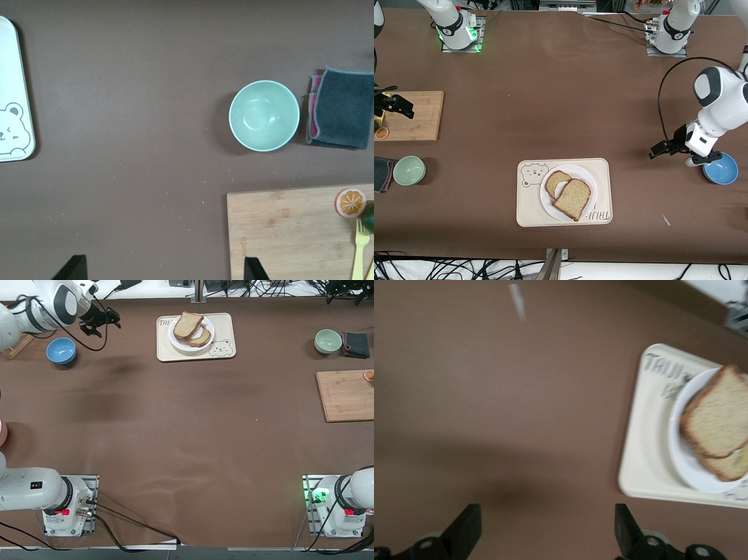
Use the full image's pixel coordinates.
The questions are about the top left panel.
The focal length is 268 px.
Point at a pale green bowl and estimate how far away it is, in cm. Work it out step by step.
Position in the image: (264, 116)
Edges: (264, 80), (264, 151)
Span in the image = 151 - 80 = 71 px
Physical span ≈ 12.1 cm
Depth = focal length * physical span / span in the image = 268 * 12.1 / 71 = 45.7 cm
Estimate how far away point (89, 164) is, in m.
0.527
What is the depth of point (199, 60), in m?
0.497
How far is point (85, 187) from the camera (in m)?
0.533
